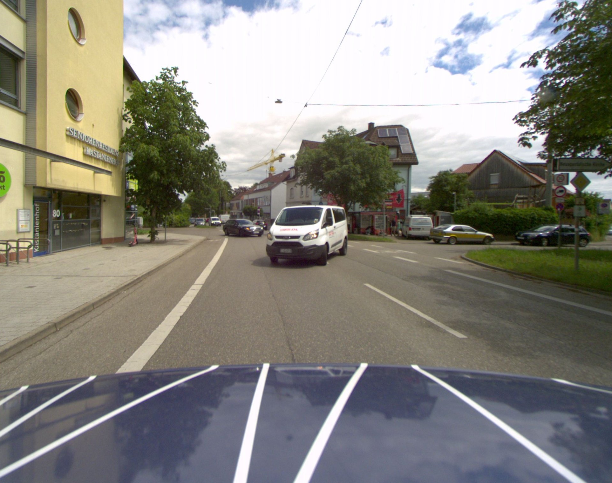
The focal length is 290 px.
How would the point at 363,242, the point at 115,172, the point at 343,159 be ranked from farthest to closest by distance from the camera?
the point at 343,159
the point at 363,242
the point at 115,172

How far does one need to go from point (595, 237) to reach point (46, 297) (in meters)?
38.0

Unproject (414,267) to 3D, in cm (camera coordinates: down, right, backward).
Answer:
(87, 360, -1067)

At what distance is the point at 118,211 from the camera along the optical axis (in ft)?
54.2

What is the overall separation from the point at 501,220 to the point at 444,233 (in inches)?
240

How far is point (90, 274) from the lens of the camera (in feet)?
25.7

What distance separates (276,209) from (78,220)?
138ft

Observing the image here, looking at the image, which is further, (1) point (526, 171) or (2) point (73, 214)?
(1) point (526, 171)

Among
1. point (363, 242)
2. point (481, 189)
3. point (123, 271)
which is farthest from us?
point (481, 189)

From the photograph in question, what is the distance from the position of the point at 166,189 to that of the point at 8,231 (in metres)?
9.55

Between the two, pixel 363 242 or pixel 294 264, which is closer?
pixel 294 264

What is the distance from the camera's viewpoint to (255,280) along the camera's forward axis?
777 centimetres

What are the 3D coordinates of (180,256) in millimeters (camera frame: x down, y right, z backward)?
(646, -5477, -11836)

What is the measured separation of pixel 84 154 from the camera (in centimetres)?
1085

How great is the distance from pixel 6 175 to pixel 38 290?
5.11 m

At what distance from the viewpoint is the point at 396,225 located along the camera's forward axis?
28.7m

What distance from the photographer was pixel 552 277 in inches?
359

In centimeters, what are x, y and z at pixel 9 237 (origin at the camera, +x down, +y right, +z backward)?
(-10, -991, -835)

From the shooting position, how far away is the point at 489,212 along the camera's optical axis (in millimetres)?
24586

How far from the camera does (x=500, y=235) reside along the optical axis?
25.2 metres

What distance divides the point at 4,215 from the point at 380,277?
12038 millimetres

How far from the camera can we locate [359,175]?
897 inches
